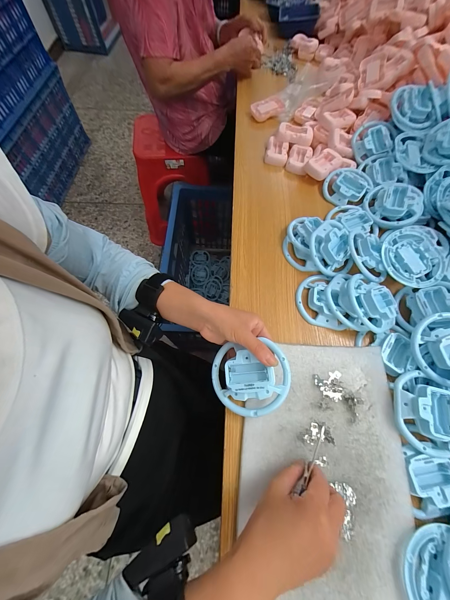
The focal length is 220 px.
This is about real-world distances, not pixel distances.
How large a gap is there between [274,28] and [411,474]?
1393 millimetres

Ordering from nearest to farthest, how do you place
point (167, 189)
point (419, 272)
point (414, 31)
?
point (419, 272) < point (414, 31) < point (167, 189)

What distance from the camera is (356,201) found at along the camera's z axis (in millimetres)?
468

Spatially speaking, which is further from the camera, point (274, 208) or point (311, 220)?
point (274, 208)

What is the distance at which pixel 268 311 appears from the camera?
0.38 metres

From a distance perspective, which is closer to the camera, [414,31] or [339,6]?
[414,31]

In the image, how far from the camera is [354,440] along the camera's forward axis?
295mm

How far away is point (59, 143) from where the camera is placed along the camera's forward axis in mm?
1243

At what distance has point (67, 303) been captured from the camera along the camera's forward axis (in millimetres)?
213

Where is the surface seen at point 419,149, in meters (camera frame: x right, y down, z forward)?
(0.413, -0.320, 0.466)

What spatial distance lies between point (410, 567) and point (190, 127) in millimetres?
1100

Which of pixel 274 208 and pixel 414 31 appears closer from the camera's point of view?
pixel 274 208

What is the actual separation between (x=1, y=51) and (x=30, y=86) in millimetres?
143

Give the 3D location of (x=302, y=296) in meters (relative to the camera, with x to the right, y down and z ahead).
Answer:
(0.137, -0.006, 0.388)

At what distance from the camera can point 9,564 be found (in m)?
0.14

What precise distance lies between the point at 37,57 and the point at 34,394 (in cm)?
172.4

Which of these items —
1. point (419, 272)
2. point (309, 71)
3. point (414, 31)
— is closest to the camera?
point (419, 272)

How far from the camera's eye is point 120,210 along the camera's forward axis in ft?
4.38

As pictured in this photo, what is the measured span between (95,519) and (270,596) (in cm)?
17.3

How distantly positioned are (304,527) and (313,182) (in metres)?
0.58

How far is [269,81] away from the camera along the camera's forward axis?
2.289ft

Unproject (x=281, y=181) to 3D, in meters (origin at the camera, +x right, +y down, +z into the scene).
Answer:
(0.130, -0.272, 0.504)

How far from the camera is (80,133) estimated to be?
1430mm
